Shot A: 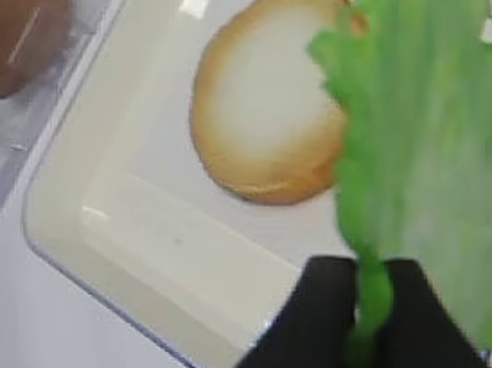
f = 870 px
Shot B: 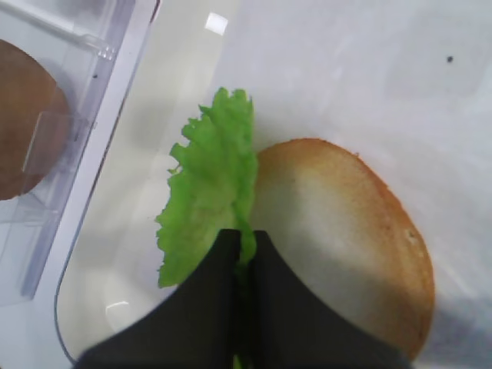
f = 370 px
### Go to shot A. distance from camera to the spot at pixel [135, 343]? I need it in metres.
About 0.397 m

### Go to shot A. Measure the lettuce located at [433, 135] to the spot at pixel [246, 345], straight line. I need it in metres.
About 0.231 m

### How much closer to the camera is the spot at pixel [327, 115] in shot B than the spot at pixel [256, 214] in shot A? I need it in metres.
0.215 m

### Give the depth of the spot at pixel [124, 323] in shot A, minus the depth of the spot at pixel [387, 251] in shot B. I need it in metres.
0.280 m

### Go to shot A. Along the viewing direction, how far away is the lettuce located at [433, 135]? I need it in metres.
About 0.136 m

